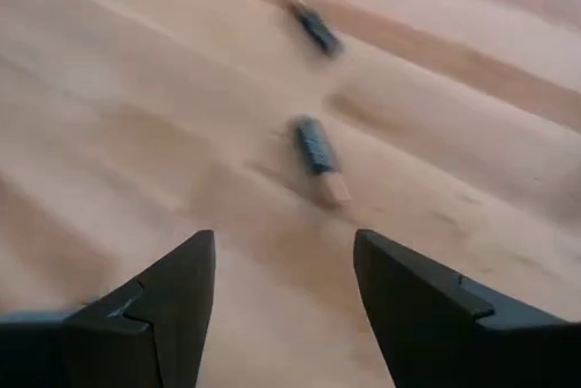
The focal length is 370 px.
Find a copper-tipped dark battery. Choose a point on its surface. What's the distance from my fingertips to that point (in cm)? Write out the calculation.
Where the fingertips would meet: pixel (290, 245), depth ≈ 10.9 cm
Copper-tipped dark battery: pixel (312, 141), depth ≈ 19.5 cm
Forward = object depth - fingertip depth = 19.5 - 10.9 = 8.6 cm
Right of the fingertips ≈ 2.0 cm
Down from the fingertips ≈ -4.0 cm
Total distance = √(forward² + right² + down²) = √(8.6² + 2.0² + (-4.0)²) = 9.7 cm
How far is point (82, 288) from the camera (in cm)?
23.3
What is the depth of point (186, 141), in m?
0.226
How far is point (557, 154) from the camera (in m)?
0.177
